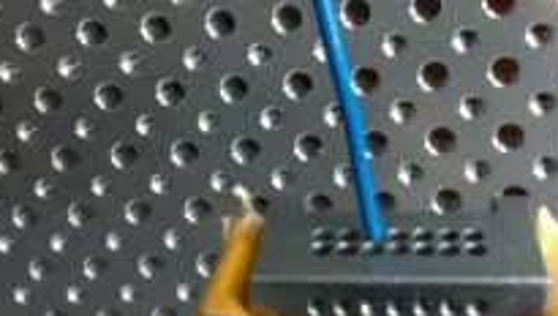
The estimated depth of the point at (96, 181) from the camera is 27.4 centimeters.
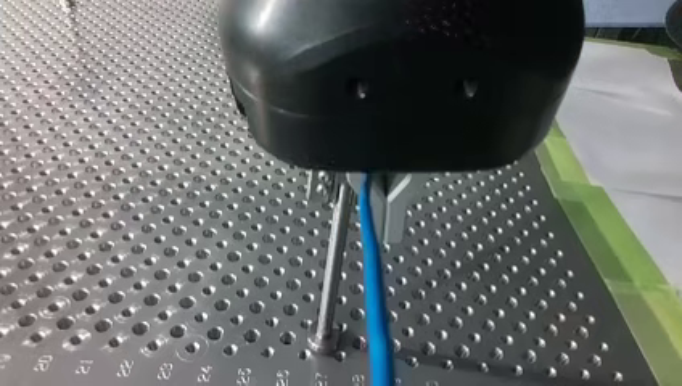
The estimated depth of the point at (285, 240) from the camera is 33.5 centimeters.
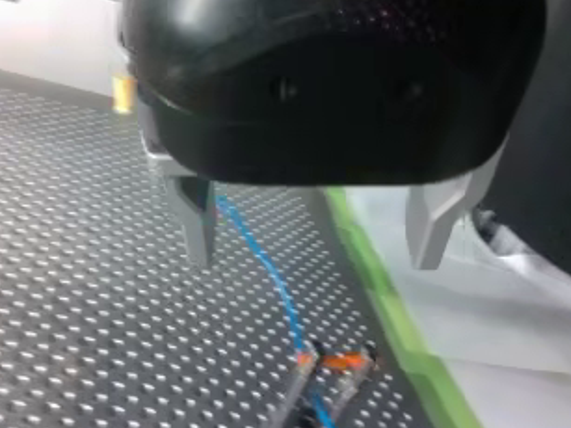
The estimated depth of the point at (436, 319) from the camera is 60.2 centimeters.
